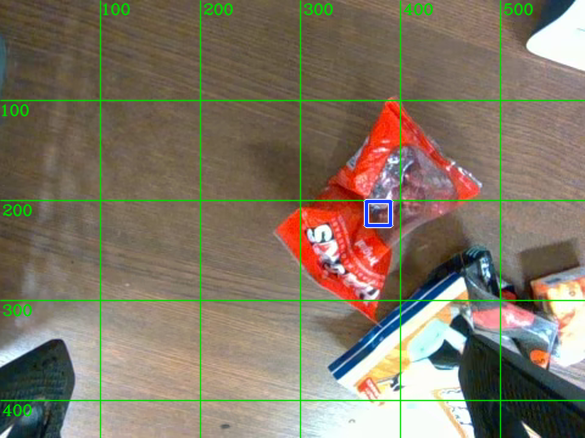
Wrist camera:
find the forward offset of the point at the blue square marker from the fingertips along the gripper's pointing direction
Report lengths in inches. 8 inches
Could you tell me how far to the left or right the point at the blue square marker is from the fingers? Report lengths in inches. right 3 inches
